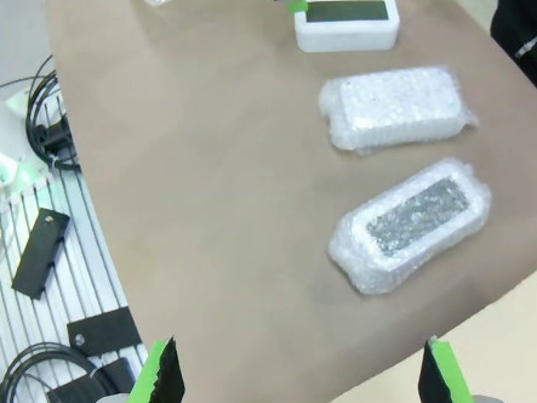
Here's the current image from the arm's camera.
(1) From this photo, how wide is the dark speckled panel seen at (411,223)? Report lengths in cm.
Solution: 3.9 cm
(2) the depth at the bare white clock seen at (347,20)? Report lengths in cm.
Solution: 52.1 cm
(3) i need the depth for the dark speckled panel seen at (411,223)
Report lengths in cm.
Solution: 42.2 cm
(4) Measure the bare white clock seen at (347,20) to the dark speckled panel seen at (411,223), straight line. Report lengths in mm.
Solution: 284 mm
